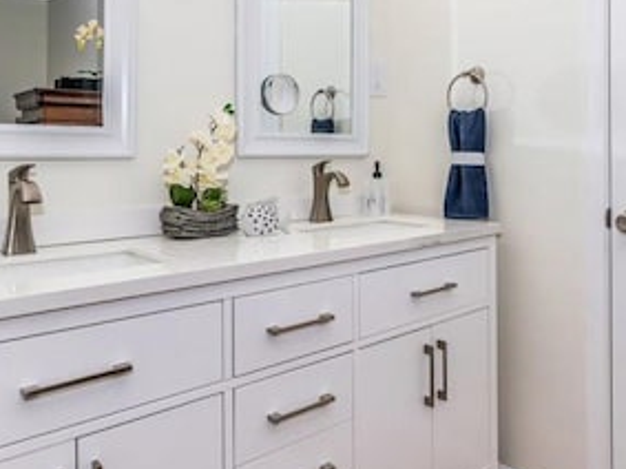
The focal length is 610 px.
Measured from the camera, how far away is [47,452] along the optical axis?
3.91ft

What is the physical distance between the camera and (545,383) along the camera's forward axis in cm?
194

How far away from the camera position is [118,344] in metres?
1.24

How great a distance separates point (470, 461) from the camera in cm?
195

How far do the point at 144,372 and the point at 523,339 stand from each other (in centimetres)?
123

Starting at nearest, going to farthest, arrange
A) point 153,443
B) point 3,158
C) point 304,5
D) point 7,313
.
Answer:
point 7,313, point 153,443, point 3,158, point 304,5

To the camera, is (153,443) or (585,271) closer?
(153,443)

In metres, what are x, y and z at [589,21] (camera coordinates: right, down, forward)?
(0.81, -0.62, 1.63)

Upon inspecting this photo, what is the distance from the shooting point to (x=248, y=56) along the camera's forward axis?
1934mm

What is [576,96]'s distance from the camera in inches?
67.5

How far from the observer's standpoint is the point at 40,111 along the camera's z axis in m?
1.62

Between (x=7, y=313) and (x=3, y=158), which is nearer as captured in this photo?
(x=7, y=313)

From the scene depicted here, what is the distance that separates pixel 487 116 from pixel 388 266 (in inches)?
28.0

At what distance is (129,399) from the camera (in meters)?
1.26

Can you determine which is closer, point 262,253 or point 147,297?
point 147,297

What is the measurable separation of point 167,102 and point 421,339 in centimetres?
100

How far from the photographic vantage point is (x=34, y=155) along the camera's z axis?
161 cm

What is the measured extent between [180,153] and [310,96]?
1.76 ft

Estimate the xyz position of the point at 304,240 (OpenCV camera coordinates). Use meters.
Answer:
(-0.02, 0.01, 1.71)

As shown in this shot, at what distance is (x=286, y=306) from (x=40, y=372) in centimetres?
50

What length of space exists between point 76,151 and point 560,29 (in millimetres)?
1426

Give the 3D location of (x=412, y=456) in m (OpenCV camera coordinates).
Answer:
(0.29, 0.60, 1.78)

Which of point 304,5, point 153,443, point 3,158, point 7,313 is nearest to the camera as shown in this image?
point 7,313
